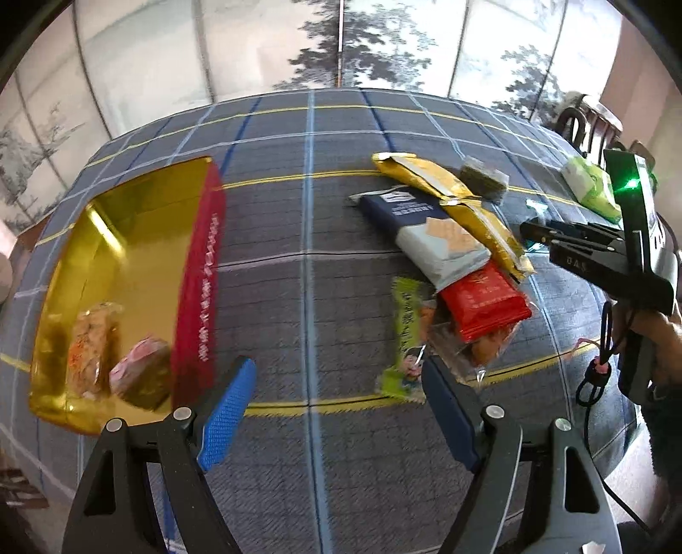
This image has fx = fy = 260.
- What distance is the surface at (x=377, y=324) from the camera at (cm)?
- 17.5 centimetres.
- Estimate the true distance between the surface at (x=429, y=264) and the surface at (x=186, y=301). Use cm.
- 14.6 centimetres.
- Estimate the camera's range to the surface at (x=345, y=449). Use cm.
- 13.4 centimetres.
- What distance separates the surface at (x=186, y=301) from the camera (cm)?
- 12.8 centimetres.
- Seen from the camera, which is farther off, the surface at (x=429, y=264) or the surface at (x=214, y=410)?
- The surface at (x=429, y=264).
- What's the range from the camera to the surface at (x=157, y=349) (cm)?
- 12.6 centimetres.
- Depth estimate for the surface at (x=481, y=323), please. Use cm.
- 14.3 centimetres.
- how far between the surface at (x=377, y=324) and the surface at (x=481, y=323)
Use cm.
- 6.9 centimetres.
